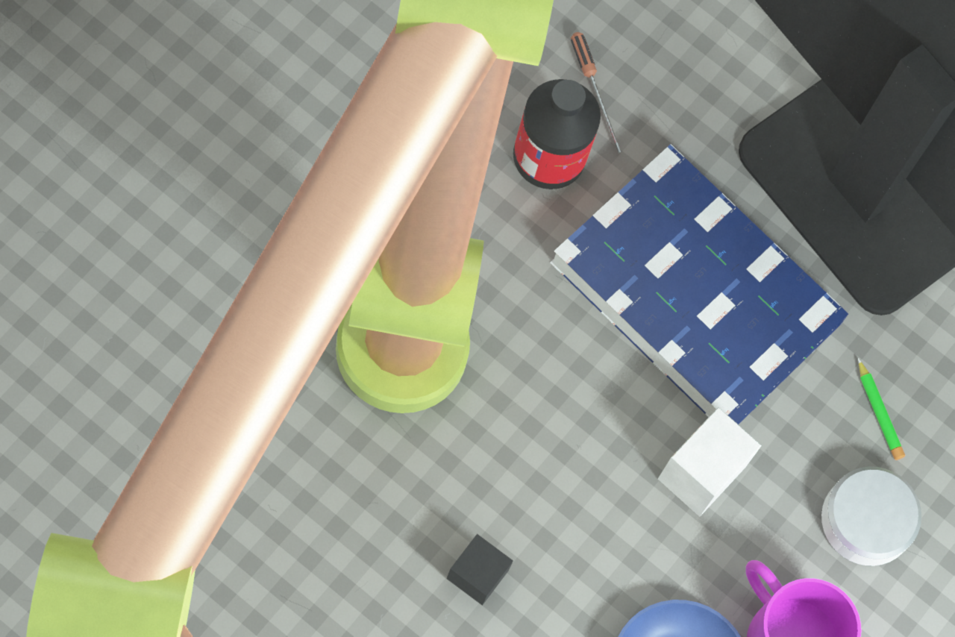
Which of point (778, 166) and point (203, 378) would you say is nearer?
point (203, 378)

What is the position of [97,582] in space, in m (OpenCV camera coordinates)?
(-0.253, 0.176, 1.699)

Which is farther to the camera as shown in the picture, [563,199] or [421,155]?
[563,199]

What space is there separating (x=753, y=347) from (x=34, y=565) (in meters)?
0.670

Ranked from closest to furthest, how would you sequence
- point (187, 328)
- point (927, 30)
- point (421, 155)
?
point (421, 155) < point (927, 30) < point (187, 328)

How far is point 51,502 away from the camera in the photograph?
2.243 metres

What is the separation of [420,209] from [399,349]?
0.279 m

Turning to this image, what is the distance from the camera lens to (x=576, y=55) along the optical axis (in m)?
2.422

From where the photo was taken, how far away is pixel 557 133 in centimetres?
228.3

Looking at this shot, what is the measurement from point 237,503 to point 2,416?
222mm

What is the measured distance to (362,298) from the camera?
2102 mm

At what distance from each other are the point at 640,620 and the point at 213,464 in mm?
647

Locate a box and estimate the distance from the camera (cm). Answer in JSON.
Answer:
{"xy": [709, 462], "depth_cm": 223.4}

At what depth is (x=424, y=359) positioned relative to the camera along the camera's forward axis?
2241 millimetres

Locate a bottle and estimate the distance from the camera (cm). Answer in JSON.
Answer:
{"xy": [556, 133], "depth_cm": 228.3}

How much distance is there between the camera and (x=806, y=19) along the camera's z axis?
2308 millimetres

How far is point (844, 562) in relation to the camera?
2295 mm

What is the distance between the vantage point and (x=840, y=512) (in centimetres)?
227.3

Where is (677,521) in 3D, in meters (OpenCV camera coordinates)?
(0.180, 0.182, 2.292)
